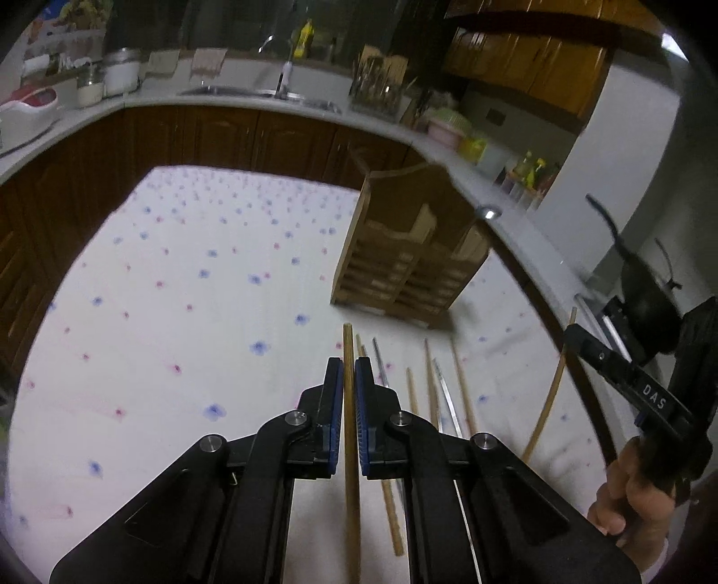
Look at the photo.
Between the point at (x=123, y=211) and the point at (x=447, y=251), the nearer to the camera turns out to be the point at (x=447, y=251).
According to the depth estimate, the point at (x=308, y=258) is 37.2 cm from the camera.
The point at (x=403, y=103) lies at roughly 138.9 cm from the camera.
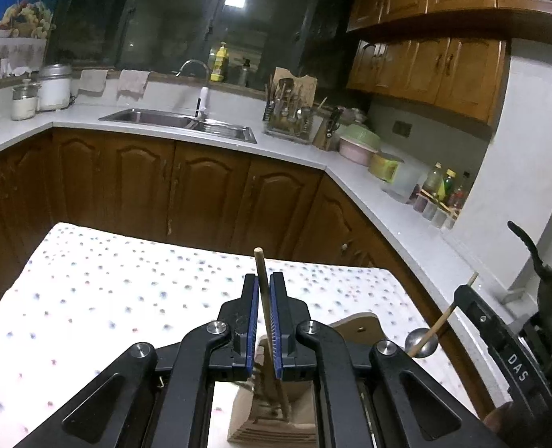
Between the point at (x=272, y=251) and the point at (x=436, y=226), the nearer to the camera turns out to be the point at (x=436, y=226).
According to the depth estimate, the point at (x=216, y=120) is 140.7 cm from the camera.
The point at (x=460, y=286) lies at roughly 15.6 cm from the camera.
